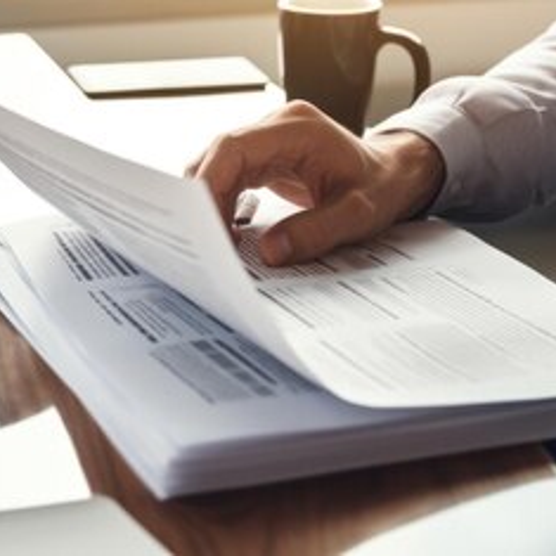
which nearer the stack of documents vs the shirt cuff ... stack of documents
